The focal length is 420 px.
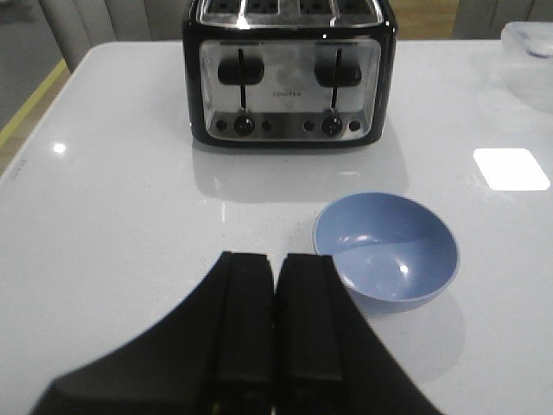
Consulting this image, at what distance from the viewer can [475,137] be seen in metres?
0.62

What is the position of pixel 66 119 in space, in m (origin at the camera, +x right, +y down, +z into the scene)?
(-0.322, -0.104, 0.651)

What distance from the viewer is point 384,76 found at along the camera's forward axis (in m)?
0.52

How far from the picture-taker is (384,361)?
0.251 ft

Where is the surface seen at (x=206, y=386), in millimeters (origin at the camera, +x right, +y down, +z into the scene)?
(-11, 31, 67)

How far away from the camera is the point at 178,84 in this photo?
0.73 metres

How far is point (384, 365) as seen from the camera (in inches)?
2.98

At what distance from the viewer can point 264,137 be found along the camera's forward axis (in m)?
0.56

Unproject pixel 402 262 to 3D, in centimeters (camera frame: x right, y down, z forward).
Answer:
(13.1, 7.8, 44.7)

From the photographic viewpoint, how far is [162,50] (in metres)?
0.83

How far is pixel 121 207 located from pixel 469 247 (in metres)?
0.40

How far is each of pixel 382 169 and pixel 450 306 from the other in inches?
8.18

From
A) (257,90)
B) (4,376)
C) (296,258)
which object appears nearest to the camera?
(296,258)

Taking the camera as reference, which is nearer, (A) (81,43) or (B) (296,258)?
(B) (296,258)

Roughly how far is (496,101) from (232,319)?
720mm

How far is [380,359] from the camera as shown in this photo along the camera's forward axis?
0.253 ft

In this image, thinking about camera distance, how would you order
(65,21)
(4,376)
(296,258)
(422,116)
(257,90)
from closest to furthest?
(296,258), (4,376), (257,90), (422,116), (65,21)

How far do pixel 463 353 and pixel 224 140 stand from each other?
0.37 m

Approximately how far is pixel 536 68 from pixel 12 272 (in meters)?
0.79

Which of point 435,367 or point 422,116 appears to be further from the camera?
point 422,116

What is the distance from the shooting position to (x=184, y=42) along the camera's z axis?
0.50 m

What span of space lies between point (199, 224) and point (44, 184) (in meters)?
0.22

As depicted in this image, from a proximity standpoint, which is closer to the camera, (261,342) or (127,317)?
(261,342)
